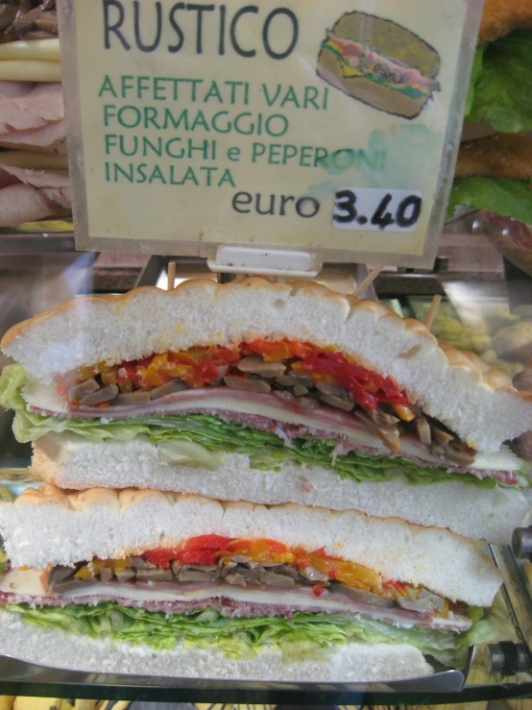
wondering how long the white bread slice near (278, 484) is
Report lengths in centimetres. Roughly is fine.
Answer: Approximately 16 centimetres.
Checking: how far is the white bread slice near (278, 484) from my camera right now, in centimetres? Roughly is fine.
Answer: Approximately 26 centimetres.
